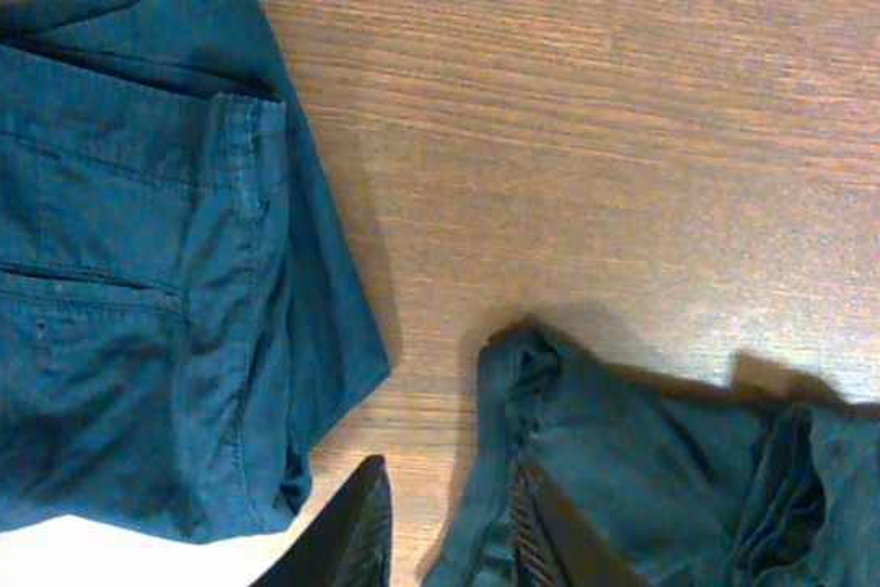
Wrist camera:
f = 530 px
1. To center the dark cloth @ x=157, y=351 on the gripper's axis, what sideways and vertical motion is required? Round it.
left: 15 cm, down: 7 cm
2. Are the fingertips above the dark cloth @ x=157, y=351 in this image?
no
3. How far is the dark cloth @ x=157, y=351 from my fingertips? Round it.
23 cm
